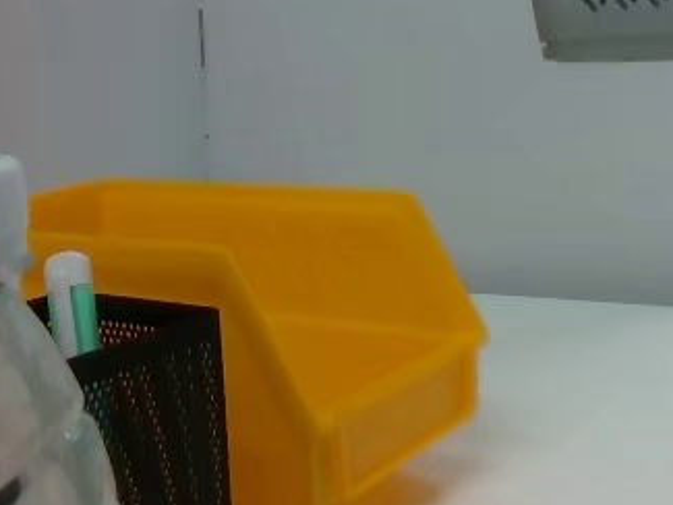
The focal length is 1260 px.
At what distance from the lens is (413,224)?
54.5cm

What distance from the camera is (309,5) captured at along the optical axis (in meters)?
0.921

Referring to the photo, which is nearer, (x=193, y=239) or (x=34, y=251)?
(x=34, y=251)

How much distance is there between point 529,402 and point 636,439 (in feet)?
0.232

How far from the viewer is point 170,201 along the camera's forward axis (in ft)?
1.991

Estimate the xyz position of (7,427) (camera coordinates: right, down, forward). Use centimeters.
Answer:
(-5.6, 3.0, 21.8)

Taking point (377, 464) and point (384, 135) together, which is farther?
point (384, 135)

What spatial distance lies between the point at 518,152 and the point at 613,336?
0.599 feet

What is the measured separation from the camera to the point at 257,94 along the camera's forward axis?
37.33 inches

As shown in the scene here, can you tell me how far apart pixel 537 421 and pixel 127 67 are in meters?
0.389

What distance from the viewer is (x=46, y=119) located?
75.9 cm

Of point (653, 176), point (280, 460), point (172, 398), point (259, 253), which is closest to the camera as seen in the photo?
point (172, 398)

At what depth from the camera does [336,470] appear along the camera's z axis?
44.5cm

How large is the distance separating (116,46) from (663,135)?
37.3cm

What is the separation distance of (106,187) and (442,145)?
340mm

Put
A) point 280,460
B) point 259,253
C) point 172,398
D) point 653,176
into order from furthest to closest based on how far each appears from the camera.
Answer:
point 653,176
point 259,253
point 280,460
point 172,398

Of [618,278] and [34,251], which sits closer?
[34,251]

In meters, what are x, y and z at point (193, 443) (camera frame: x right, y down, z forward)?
(-0.043, 0.058, 0.390)

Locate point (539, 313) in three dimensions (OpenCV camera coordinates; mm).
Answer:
(132, 39, 822)

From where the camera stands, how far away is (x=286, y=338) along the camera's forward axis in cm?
58.1

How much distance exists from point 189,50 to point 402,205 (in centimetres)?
42.9

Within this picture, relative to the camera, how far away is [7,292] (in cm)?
22.2

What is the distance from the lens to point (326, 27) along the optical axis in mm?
920
